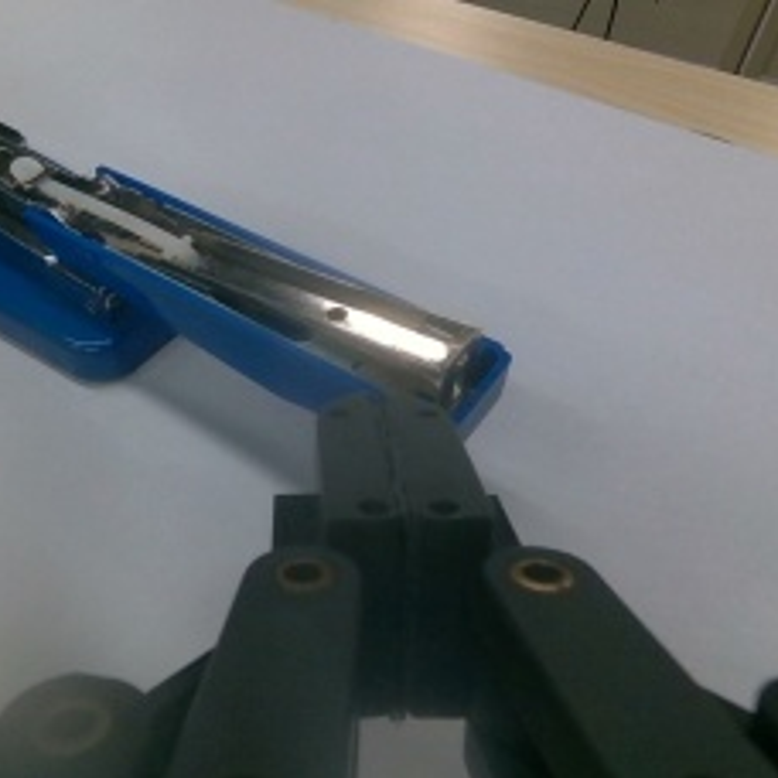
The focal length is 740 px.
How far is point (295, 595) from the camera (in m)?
0.067
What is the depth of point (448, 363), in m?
0.118
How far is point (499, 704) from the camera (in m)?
0.069
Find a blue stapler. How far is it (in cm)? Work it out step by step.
Position in the image: (87, 264)
Endpoints: (85, 377), (169, 198)
Span in pixels = sqrt((169 - 85)^2 + (377 - 198)^2) = 198 px
True span: about 4.6 cm
Distance = focal length * true span / span in pixels = 740 * 4.6 / 198 = 17.2 cm
